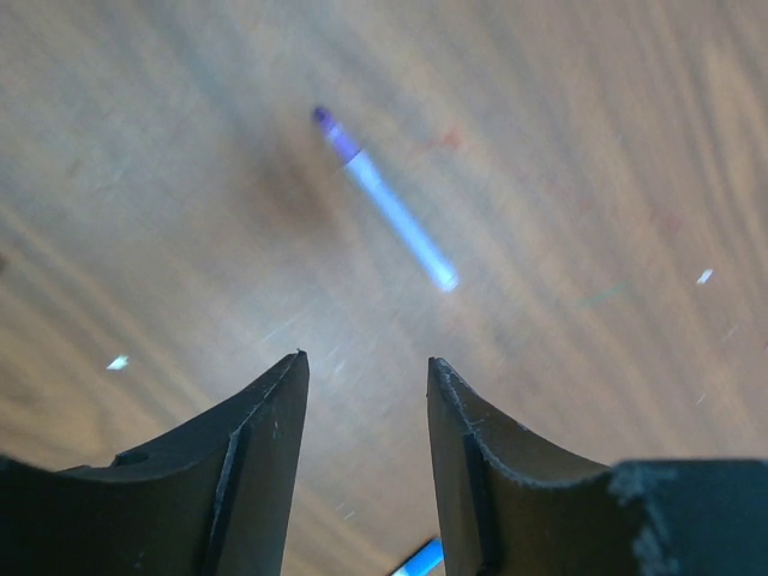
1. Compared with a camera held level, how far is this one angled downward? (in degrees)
About 69 deg.
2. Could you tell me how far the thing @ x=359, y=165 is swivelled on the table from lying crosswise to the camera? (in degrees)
About 52 deg.
